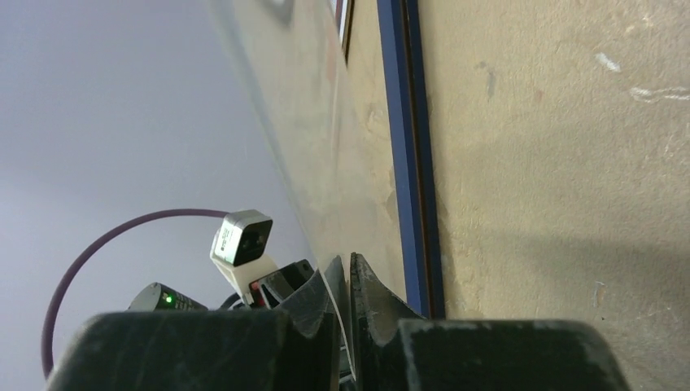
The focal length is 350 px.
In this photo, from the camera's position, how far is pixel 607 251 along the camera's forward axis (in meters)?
0.11

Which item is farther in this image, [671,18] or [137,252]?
[137,252]

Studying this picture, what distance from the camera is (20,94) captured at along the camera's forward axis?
634mm

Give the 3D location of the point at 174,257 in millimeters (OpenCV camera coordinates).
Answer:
(-359, 115, 714)

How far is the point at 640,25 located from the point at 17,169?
2.879 feet

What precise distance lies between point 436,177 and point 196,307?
25.3 centimetres

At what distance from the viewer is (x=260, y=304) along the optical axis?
0.29 meters

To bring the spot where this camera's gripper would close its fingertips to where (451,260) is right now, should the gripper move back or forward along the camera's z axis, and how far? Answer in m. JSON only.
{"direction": "forward", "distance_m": 0.057}

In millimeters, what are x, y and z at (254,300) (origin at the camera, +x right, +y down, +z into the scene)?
(-81, 83, 293)

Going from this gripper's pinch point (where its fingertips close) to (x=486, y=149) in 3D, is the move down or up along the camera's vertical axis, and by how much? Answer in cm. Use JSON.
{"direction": "up", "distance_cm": 5.0}

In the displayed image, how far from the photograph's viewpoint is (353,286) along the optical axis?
104 millimetres

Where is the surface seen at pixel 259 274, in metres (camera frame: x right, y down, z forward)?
(-0.081, 0.065, 0.313)

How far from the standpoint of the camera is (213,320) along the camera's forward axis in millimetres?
33

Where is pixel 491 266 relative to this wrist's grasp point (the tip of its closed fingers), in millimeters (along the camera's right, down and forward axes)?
(69, 6, 22)

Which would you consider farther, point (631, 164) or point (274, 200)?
point (274, 200)

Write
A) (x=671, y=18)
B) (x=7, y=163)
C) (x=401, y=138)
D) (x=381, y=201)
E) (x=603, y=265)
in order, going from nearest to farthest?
1. (x=671, y=18)
2. (x=603, y=265)
3. (x=401, y=138)
4. (x=381, y=201)
5. (x=7, y=163)

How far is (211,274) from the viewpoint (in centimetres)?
73.4

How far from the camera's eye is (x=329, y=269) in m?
0.12

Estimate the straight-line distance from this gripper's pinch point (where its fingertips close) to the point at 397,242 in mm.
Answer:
142

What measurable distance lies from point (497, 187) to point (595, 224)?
4.9cm

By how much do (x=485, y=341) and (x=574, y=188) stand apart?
0.11m

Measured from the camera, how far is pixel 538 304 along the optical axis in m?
0.14

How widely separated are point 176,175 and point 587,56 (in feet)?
2.41

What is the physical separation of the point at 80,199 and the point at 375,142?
64.9 cm

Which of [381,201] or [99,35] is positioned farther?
[99,35]

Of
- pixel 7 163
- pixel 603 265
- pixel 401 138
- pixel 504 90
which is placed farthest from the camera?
pixel 7 163

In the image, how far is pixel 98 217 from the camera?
676 mm
